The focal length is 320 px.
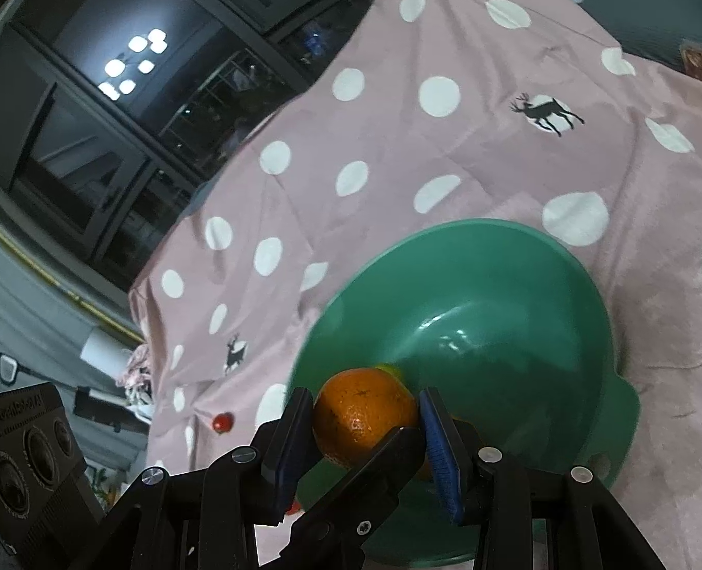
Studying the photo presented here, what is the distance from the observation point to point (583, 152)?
260 mm

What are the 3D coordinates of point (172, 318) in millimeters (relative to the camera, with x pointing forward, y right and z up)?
(709, -449, -75)

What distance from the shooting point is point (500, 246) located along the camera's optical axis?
0.183 m

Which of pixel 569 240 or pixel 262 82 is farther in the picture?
pixel 262 82

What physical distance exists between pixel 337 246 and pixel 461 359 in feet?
0.864

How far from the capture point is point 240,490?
0.197 ft

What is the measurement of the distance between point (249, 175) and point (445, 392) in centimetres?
55.2

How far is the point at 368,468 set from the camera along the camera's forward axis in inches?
3.26

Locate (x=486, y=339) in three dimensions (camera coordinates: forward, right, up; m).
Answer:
(0.214, 0.099, -0.038)

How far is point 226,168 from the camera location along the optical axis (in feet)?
1.993

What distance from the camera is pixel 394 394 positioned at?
4.17 inches

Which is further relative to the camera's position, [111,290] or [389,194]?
[111,290]

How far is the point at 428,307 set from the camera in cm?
24.9

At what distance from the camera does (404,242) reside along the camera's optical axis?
22.6 centimetres

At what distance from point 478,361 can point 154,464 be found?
64.6 cm

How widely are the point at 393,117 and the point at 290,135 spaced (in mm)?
206

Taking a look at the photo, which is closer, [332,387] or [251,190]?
[332,387]

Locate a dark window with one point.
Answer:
(83, 131)
